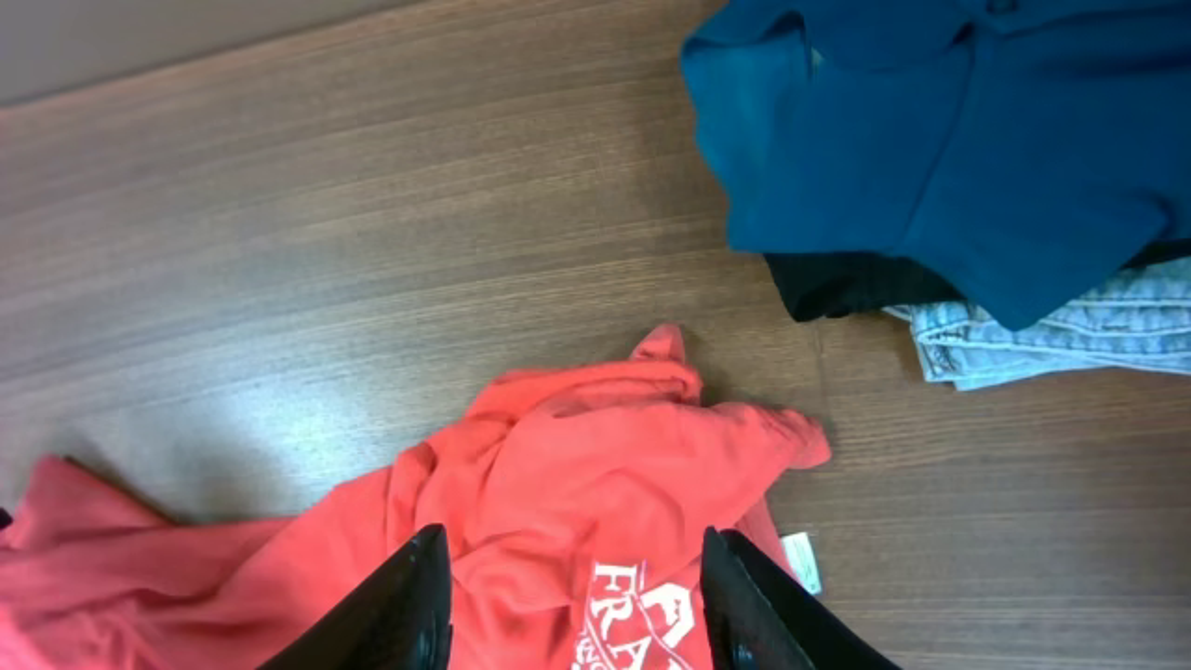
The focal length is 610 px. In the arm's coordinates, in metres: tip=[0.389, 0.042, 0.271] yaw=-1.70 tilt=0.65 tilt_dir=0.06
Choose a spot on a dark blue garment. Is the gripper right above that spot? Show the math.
Dark blue garment: pixel (974, 147)
Spot straight below the gripper: (651, 489)
Gap right in the picture ≈ 0.151 m
Gap up in the picture ≈ 0.155 m
Picture right, in the arm's axes = (cos(yaw), sin(yaw)) = (cos(-1.70), sin(-1.70)) = (-0.129, -0.992)
Picture up, in the arm's axes = (-sin(yaw), cos(yaw)) = (0.992, -0.129)
Move = gap right × picture right + gap up × picture up = 0.151 × (-0.129, -0.992) + 0.155 × (0.992, -0.129) = (0.134, -0.170) m
Goal = tip + move = (0.389, 0.042) + (0.134, -0.170) = (0.523, -0.128) m
Length of the move = √(0.134² + (-0.170)²) = 0.216 m
Lined up (within 0.02 m)? 0.216 ≥ 0.02, so no
